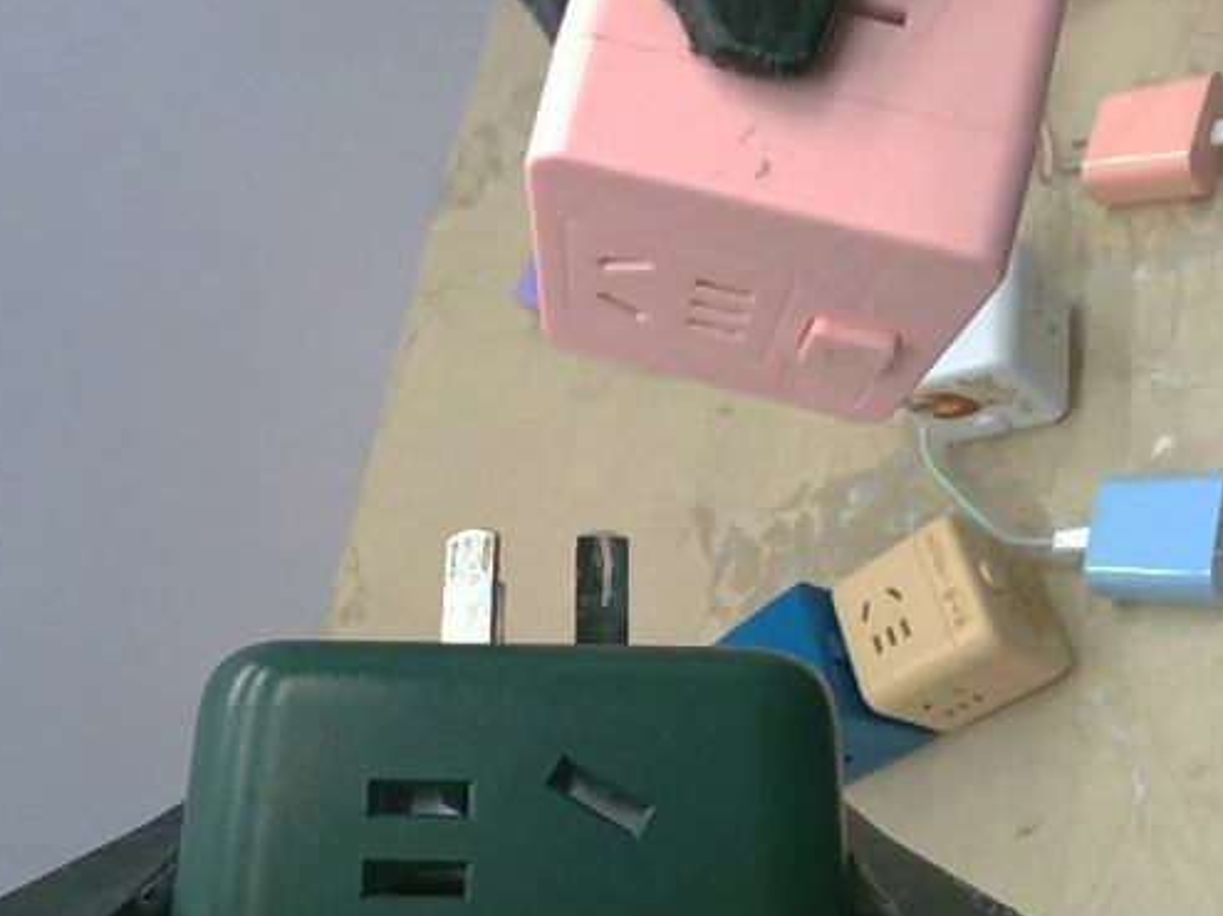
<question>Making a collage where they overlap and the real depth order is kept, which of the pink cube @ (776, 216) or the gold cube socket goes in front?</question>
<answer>The pink cube.</answer>
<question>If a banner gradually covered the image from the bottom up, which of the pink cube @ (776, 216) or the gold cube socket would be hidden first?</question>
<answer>The gold cube socket.</answer>
